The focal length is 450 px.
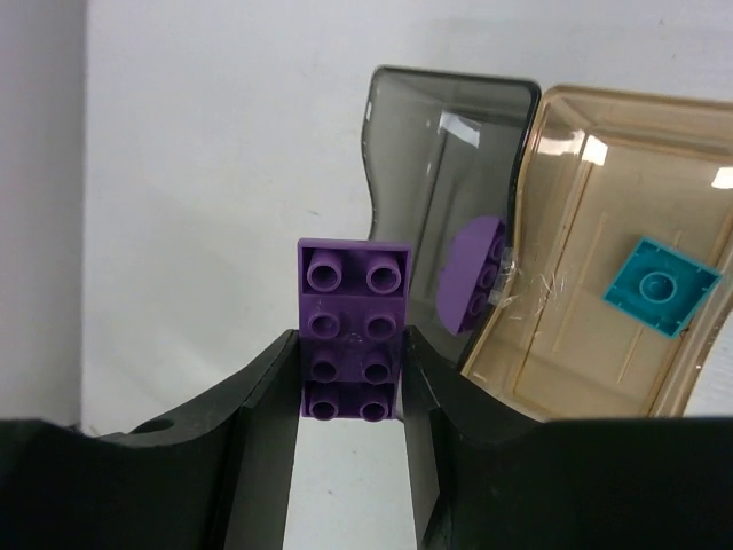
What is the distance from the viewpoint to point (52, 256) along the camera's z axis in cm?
63.5

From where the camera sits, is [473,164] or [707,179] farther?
[473,164]

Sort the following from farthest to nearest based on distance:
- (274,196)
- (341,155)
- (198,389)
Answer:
(198,389) → (274,196) → (341,155)

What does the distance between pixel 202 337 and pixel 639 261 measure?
14.82 inches

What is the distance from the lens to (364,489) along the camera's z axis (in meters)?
0.33

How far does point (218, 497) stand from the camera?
6.4cm

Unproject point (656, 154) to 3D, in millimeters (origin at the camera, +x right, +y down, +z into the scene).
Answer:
(127, -55, 198)

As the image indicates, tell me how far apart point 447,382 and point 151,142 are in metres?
0.46

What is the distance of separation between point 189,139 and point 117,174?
152mm

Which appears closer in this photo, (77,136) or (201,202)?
(201,202)

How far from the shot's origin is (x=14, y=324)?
62.5 centimetres

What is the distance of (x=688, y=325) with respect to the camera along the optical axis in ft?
0.65

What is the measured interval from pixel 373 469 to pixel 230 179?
0.844 ft

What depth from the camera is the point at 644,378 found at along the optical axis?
21.0 centimetres

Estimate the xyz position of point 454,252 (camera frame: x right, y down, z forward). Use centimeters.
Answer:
(4.2, -1.3, 22.6)

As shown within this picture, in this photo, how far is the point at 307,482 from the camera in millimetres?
368

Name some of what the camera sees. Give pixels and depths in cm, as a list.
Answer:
- square teal brick [662, 287]: 18.4 cm
- rounded purple brick [472, 275]: 22.1 cm
- grey container [412, 149]: 27.3 cm
- amber container [574, 367]: 22.9 cm

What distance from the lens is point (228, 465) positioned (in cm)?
6.8
